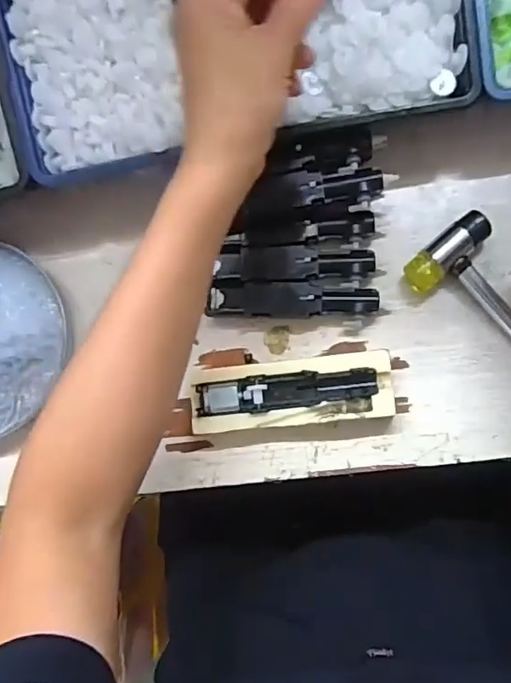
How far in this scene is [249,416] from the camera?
0.361 m

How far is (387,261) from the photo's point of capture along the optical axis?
38.6 cm

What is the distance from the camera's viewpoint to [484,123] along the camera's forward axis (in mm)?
396

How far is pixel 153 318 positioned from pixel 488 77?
0.253m

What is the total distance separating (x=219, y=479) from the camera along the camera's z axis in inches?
15.06

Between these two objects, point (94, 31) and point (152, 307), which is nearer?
point (152, 307)

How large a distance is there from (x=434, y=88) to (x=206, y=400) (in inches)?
9.62

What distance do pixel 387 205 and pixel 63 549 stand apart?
304mm

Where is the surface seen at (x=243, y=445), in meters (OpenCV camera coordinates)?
(-0.008, 0.076, 0.381)

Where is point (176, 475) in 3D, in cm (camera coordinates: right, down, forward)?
(-5.7, 9.8, 38.5)

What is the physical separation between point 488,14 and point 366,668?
0.395 m

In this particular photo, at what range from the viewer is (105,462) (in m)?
0.276

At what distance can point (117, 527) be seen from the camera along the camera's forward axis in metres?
0.292

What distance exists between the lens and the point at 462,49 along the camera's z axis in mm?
338

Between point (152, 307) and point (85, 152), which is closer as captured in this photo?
point (152, 307)

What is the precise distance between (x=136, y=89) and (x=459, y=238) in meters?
0.230

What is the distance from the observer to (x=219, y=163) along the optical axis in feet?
0.879

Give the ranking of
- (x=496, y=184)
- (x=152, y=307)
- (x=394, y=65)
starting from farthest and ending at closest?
1. (x=496, y=184)
2. (x=394, y=65)
3. (x=152, y=307)

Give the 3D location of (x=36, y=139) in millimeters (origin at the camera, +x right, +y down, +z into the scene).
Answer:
(-140, -128, 369)

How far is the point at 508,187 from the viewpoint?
1.246 ft

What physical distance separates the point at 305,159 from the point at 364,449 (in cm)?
20.1

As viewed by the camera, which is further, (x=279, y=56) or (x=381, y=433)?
(x=381, y=433)

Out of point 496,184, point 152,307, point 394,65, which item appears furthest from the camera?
point 496,184
